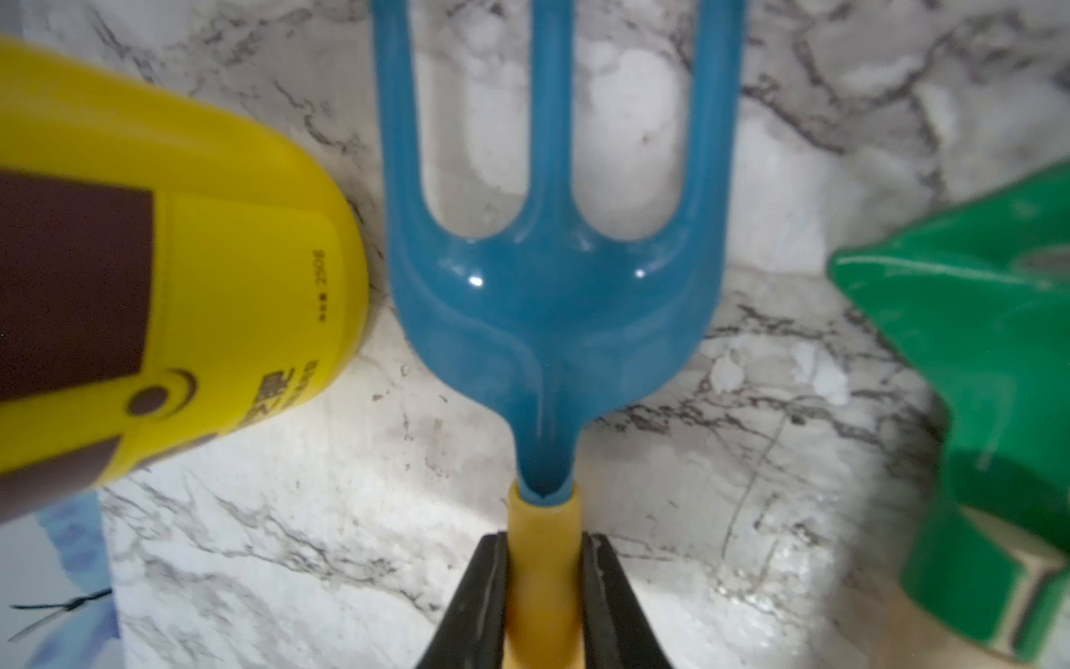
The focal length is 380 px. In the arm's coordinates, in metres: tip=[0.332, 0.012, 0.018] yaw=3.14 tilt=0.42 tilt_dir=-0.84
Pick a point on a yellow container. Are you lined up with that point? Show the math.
Yellow container: at (203, 261)
Where the gripper would land: (539, 551)
Error right in the picture ≈ -0.046 m
Error up in the picture ≈ 0.068 m
Picture right, in the arm's axes = (cos(yaw), sin(yaw)) = (cos(3.14), sin(3.14)) = (-1.000, 0.002)
Picture up, in the arm's axes = (-sin(yaw), cos(yaw)) = (-0.002, -1.000)
Move = error right × picture right + error up × picture up = -0.046 × (-1.000, 0.002) + 0.068 × (-0.002, -1.000) = (0.046, -0.068) m
Target = tip + move = (0.332, 0.012) + (0.046, -0.068) = (0.378, -0.056) m
Length of the move = √(0.046² + (-0.068)²) = 0.082 m
Lined up (within 0.02 m)? 0.082 ≥ 0.02, so no
